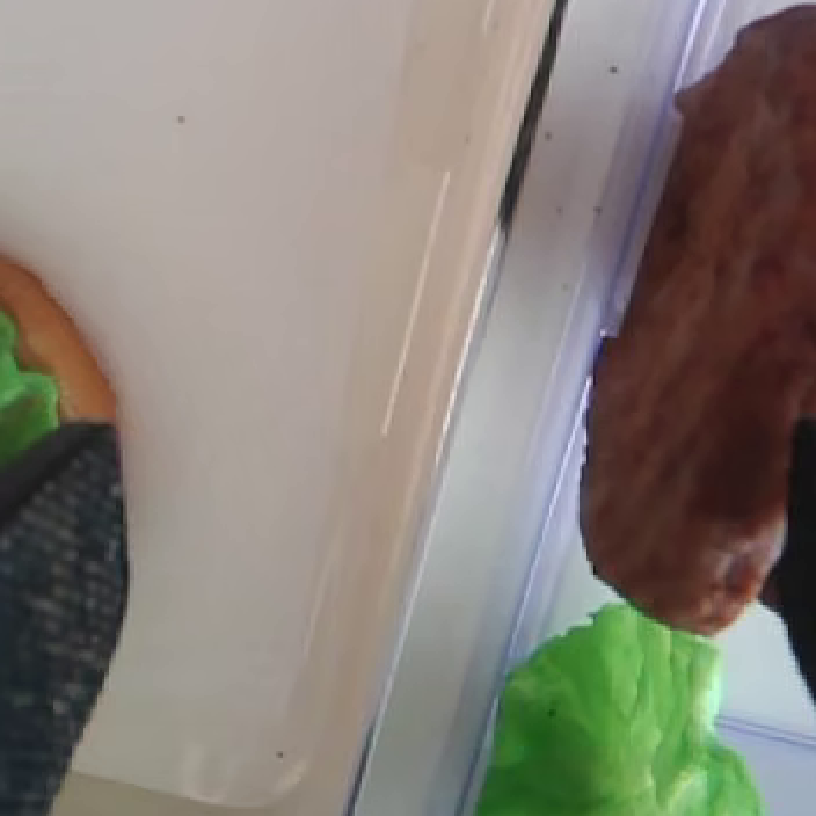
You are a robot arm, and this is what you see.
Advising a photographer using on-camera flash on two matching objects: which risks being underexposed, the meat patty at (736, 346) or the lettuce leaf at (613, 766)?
the lettuce leaf
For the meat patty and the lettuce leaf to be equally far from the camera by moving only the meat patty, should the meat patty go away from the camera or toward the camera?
away from the camera
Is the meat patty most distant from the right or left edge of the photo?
left
